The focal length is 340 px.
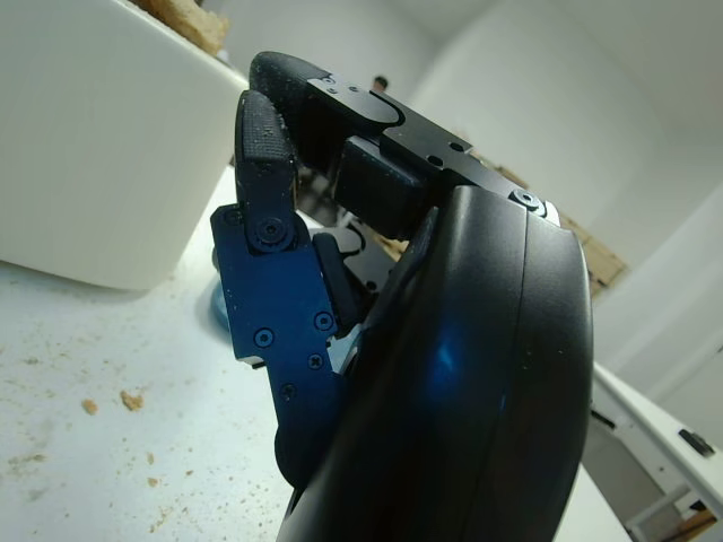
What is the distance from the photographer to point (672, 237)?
307.0 centimetres

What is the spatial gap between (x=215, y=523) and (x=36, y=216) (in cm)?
18.3

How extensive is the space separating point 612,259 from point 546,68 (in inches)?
76.46

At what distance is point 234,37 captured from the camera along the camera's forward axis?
4.29 meters

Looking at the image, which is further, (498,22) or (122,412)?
(498,22)

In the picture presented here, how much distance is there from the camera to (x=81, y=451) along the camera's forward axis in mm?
147

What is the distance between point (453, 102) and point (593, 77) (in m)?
1.31

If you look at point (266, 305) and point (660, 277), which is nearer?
point (266, 305)

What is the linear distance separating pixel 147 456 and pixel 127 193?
0.455 feet

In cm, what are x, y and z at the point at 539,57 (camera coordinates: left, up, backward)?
(-183.8, 200.8, -323.6)

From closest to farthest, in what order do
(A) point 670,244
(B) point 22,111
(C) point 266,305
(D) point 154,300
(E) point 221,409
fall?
(C) point 266,305
(B) point 22,111
(E) point 221,409
(D) point 154,300
(A) point 670,244

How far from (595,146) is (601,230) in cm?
88.2

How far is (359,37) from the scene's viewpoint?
161.57 inches

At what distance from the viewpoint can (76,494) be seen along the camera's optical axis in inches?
5.28

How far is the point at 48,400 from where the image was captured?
15.5 cm

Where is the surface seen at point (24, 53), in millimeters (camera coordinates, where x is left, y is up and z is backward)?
(143, 93, -143)

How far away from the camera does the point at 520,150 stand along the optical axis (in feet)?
11.38

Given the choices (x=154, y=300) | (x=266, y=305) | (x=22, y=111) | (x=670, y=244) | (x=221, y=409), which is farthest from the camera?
(x=670, y=244)

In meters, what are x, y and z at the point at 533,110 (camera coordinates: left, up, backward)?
(-1.846, 1.548, -3.366)

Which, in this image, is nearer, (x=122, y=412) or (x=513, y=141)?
(x=122, y=412)

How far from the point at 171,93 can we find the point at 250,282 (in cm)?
14.8

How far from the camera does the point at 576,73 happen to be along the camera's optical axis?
322.7 centimetres

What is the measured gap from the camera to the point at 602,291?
3285 mm
